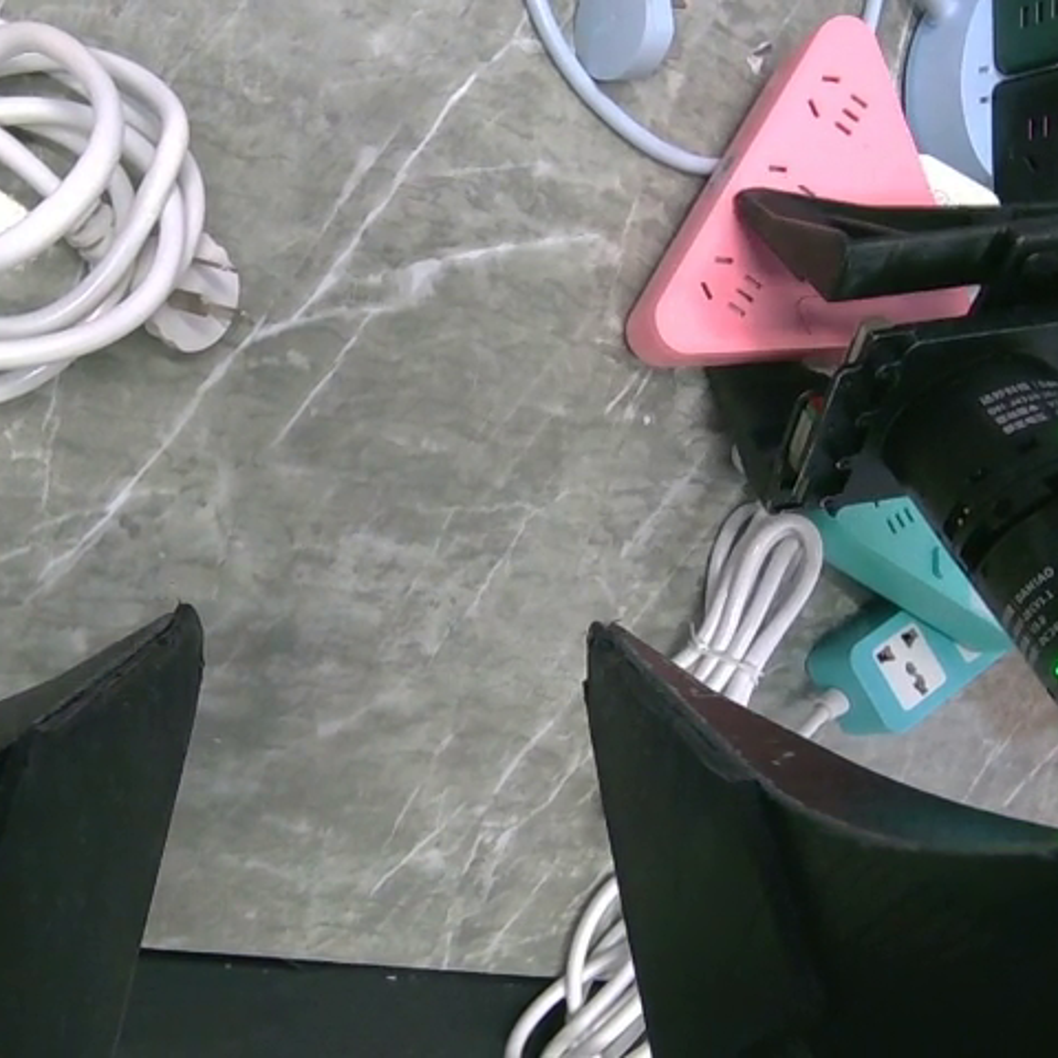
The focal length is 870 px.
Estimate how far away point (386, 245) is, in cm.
30.5
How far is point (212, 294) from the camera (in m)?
0.260
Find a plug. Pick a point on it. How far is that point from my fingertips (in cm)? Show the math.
Where the fingertips would meet: pixel (392, 637), depth ≈ 14.9 cm
Plug: pixel (898, 666), depth ≈ 42.4 cm
Ahead = object depth - fingertip depth = 42.4 - 14.9 = 27.5 cm
Right of the fingertips ≈ 23.9 cm
Down from the fingertips ≈ 4.8 cm
Distance = √(ahead² + right² + down²) = √(27.5² + 23.9² + 4.8²) = 36.7 cm
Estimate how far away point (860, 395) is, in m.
0.279
